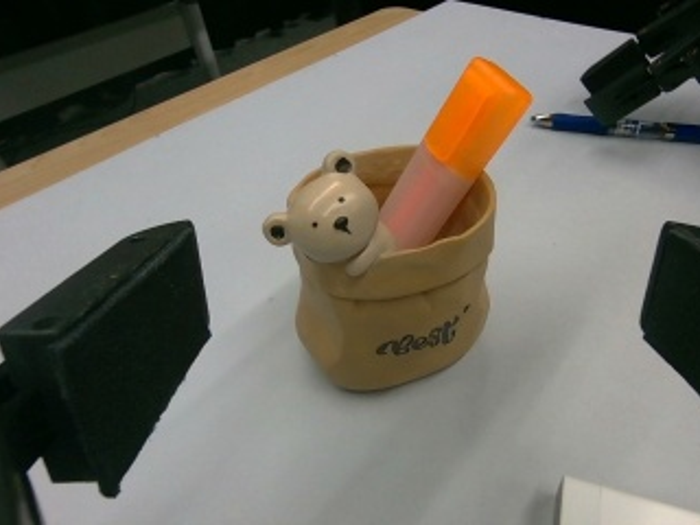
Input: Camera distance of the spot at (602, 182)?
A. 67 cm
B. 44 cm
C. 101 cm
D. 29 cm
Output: D. 29 cm
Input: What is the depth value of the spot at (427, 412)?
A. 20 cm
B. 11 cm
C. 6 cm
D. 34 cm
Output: A. 20 cm
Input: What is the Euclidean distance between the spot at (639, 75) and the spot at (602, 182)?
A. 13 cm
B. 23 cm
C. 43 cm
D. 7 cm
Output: D. 7 cm
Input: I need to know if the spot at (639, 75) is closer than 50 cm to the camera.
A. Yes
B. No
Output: A. Yes
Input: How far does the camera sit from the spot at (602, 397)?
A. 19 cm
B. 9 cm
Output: A. 19 cm
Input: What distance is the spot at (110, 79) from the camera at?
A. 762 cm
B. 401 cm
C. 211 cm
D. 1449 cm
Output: C. 211 cm
